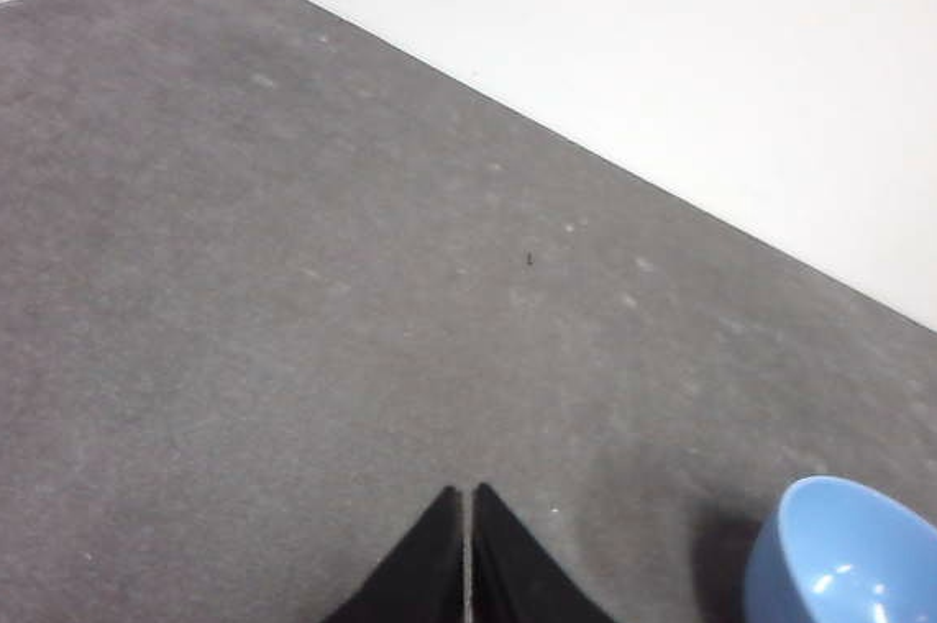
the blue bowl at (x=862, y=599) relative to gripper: right: 0.173 meters; down: 0.158 meters; forward: 0.164 meters
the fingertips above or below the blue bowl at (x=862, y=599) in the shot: above
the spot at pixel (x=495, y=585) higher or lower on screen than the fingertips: lower
